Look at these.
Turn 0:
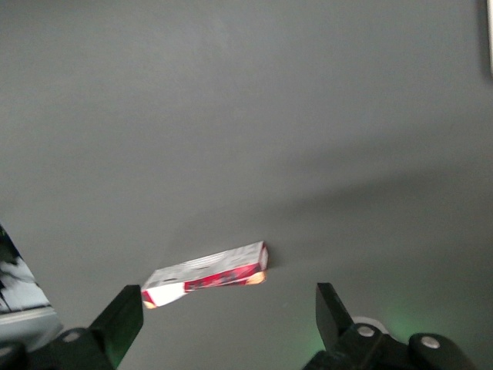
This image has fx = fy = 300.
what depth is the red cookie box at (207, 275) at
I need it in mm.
About 525 millimeters

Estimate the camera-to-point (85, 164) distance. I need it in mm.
About 561 millimeters

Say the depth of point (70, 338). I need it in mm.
About 102 millimeters

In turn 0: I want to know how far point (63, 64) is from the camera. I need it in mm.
About 505 millimeters

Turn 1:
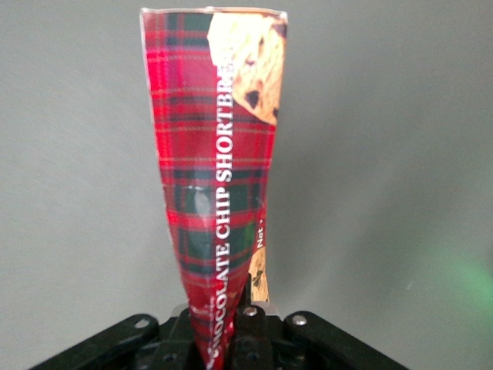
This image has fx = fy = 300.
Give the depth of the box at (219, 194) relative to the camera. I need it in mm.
About 81 millimeters

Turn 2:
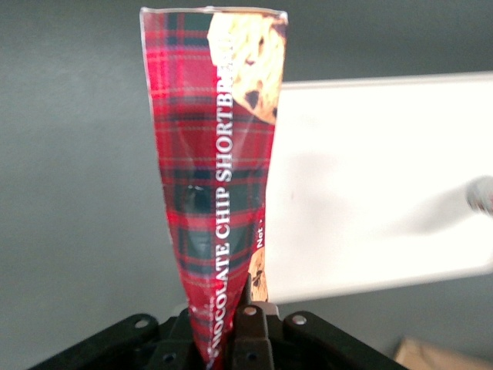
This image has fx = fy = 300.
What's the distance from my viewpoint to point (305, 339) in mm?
About 98 millimeters

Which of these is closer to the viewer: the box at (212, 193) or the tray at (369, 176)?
The box

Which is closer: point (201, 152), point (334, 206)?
Point (201, 152)

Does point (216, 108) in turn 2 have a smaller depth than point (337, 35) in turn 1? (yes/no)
Yes

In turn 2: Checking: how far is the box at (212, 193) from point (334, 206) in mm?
About 311 millimeters

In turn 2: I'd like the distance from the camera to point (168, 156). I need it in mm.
About 89 millimeters

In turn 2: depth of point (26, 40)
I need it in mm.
About 287 millimeters

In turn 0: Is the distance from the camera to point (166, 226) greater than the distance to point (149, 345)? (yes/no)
No

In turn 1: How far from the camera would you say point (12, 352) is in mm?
About 303 millimeters

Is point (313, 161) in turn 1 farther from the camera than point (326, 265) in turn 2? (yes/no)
No

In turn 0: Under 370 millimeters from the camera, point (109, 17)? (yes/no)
No

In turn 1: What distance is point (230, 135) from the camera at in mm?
About 79 millimeters

